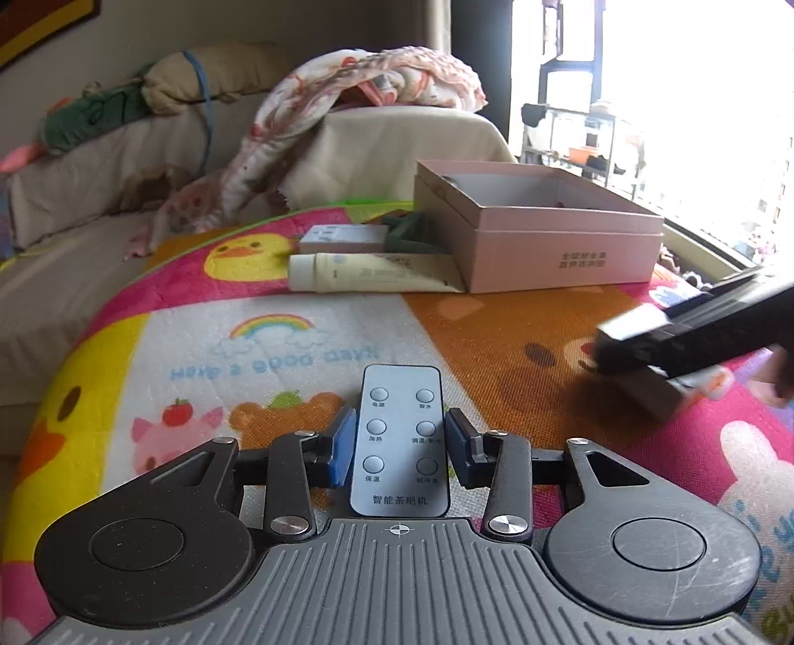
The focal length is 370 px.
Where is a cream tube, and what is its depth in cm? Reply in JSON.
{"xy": [321, 272], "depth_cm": 26.5}
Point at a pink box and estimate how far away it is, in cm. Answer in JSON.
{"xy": [519, 227], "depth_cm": 25.3}
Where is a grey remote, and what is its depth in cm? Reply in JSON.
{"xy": [401, 478], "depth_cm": 12.1}
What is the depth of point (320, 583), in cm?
4.7
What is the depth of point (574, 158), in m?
2.077
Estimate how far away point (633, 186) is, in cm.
185.6
